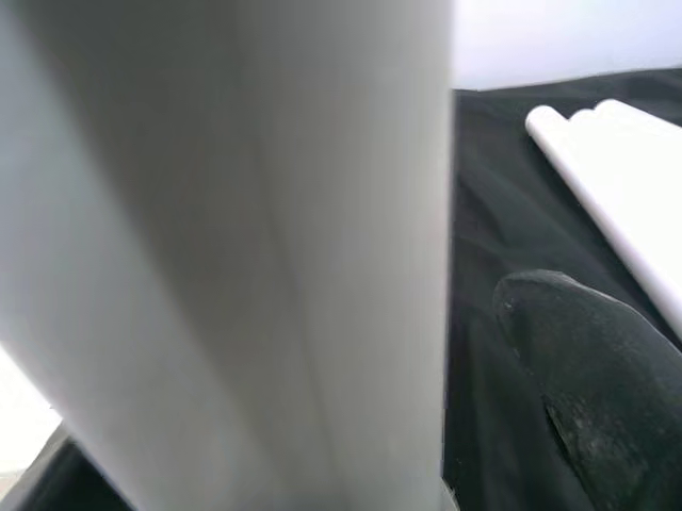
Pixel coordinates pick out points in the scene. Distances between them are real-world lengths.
### Say how far the point at [182, 269] is from the point at [586, 427].
About 6.1 centimetres.

### Find the distance between the point at [182, 269] and the camera.
Around 5.1 centimetres.

### Let me know the depth of the point at [181, 111].
Maybe 4.0 centimetres.

### Can you tell if the point at [305, 52] is more than 3 centimetres away from the camera? Write 1 for yes and 0 for no.
1

### i need the depth for the point at [388, 136]
Around 5.2 centimetres.

### what is distance of the point at [586, 427] to the camera
Roughly 6.3 centimetres from the viewpoint.

### how far away is the point at [1, 217] from the camera in this shot
Looks like 4.2 centimetres.

